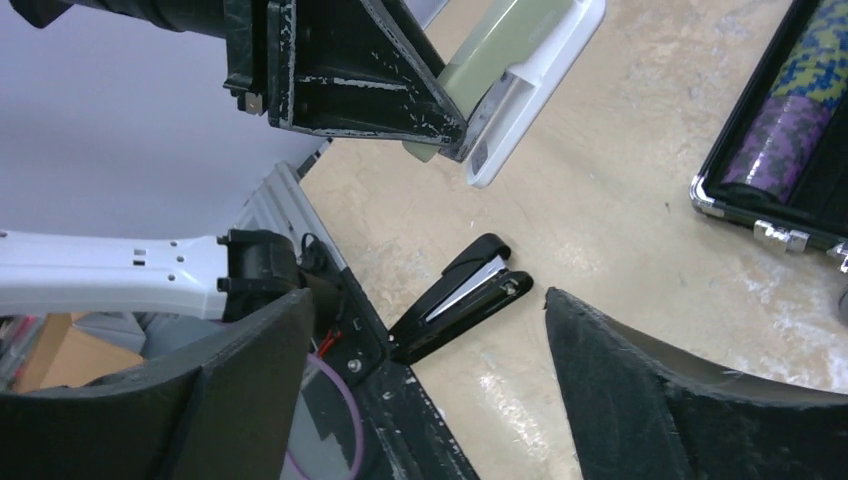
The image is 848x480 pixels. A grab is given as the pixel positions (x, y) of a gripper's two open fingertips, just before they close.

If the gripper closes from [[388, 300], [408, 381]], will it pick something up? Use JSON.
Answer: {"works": false, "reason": "off_balance"}

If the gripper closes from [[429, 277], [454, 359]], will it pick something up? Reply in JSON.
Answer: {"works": true}

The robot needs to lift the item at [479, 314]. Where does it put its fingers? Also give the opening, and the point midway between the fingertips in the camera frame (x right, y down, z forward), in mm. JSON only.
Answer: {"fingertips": [[428, 283], [456, 353]], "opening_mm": 80, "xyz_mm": [9, 69, 424]}

